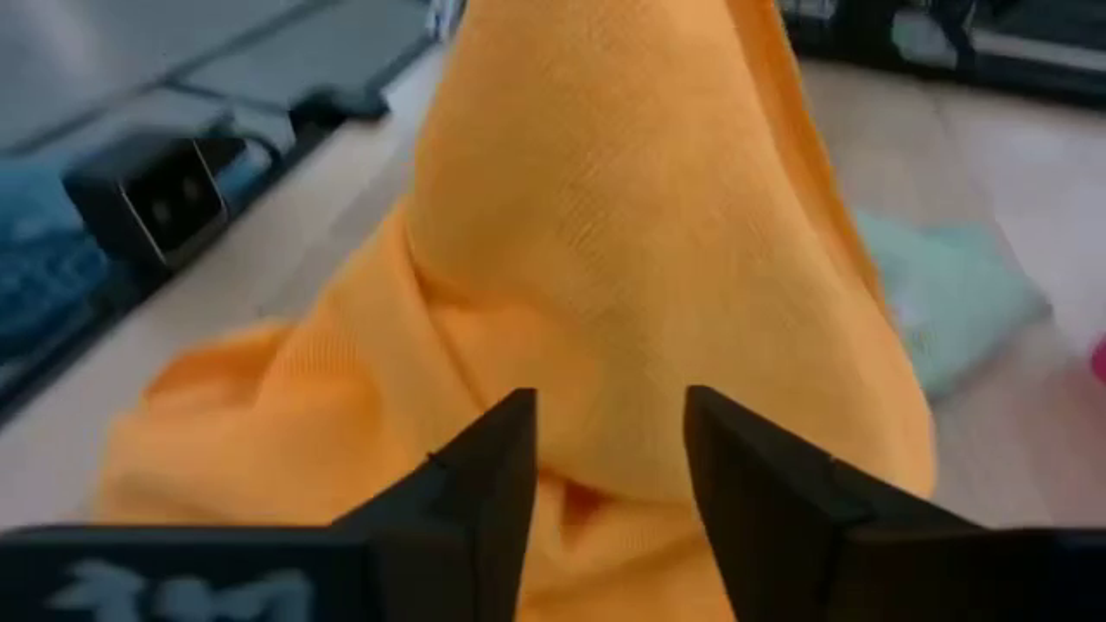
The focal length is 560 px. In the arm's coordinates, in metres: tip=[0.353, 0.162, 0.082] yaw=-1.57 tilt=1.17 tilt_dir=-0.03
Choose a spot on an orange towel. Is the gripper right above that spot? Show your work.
Orange towel: at (640, 242)
Going straight down, the gripper lands at: (580, 538)
Gap right in the image ≈ 0.009 m
Gap up in the image ≈ 0.044 m
Image right, in the arm's axes = (cos(yaw), sin(yaw)) = (cos(-1.57), sin(-1.57)) = (0.001, -1.000)
Image up, in the arm's axes = (-sin(yaw), cos(yaw)) = (1.000, 0.001)
Move = gap right × image right + gap up × image up = 0.009 × (0.001, -1.000) + 0.044 × (1.000, 0.001) = (0.044, -0.009) m
Goal = tip + move = (0.353, 0.162) + (0.044, -0.009) = (0.397, 0.153) m
Distance to move = √(0.044² + (-0.009)²) = 0.045 m
Lined up (within 0.02 m)? 0.045 ≥ 0.02, so no
